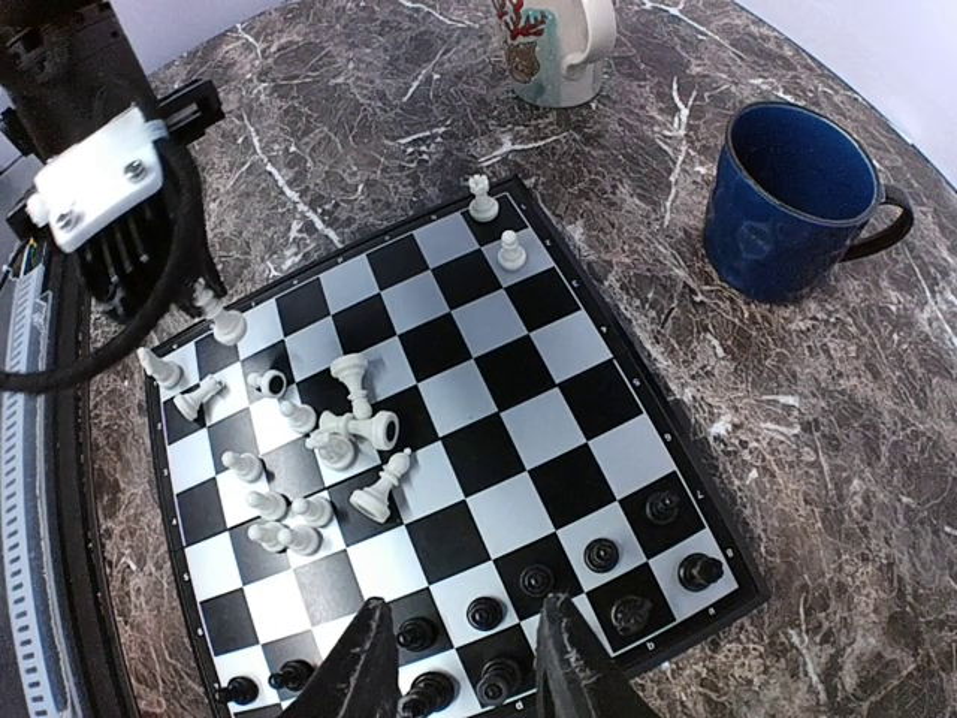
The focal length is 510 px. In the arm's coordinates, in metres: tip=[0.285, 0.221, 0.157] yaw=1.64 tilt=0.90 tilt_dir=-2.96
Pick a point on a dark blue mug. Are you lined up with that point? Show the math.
Dark blue mug: at (799, 190)
Going straight down, the gripper lands at: (508, 604)
Gap right in the picture ≈ 0.188 m
Gap up in the picture ≈ 0.208 m
Picture right, in the arm's axes = (cos(yaw), sin(yaw)) = (cos(1.64), sin(1.64)) = (-0.069, 0.998)
Picture up, in the arm's axes = (-sin(yaw), cos(yaw)) = (-0.998, -0.069)
Move = gap right * picture right + gap up * picture up = 0.188 * (-0.069, 0.998) + 0.208 * (-0.998, -0.069) = (-0.221, 0.173) m
Goal = tip + move = (0.285, 0.221) + (-0.221, 0.173) = (0.064, 0.394) m
Length of the move = sqrt((-0.221)^2 + 0.173^2) = 0.281 m
Lined up (within 0.02 m)? 0.281 >= 0.02, so no
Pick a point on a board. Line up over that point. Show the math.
Board: at (540, 427)
Going straight down, the gripper lands at: (508, 604)
Gap right in the picture ≈ 0.017 m
Gap up in the picture ≈ 0.083 m
Picture right, in the arm's axes = (cos(yaw), sin(yaw)) = (cos(1.64), sin(1.64)) = (-0.069, 0.998)
Picture up, in the arm's axes = (-sin(yaw), cos(yaw)) = (-0.998, -0.069)
Move = gap right * picture right + gap up * picture up = 0.017 * (-0.069, 0.998) + 0.083 * (-0.998, -0.069) = (-0.084, 0.011) m
Goal = tip + move = (0.285, 0.221) + (-0.084, 0.011) = (0.201, 0.232) m
Length of the move = sqrt((-0.084)^2 + 0.011^2) = 0.085 m
Lined up before moving (within 0.02 m)? 0.085 >= 0.02, so no
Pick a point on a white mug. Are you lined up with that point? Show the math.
White mug: at (559, 41)
Going straight down, the gripper lands at: (508, 604)
Gap right in the picture ≈ 0.054 m
Gap up in the picture ≈ 0.331 m
Picture right, in the arm's axes = (cos(yaw), sin(yaw)) = (cos(1.64), sin(1.64)) = (-0.069, 0.998)
Picture up, in the arm's axes = (-sin(yaw), cos(yaw)) = (-0.998, -0.069)
Move = gap right * picture right + gap up * picture up = 0.054 * (-0.069, 0.998) + 0.331 * (-0.998, -0.069) = (-0.334, 0.031) m
Goal = tip + move = (0.285, 0.221) + (-0.334, 0.031) = (-0.049, 0.252) m
Length of the move = sqrt((-0.334)^2 + 0.031^2) = 0.335 m
Lined up (within 0.02 m)? 0.335 >= 0.02, so no
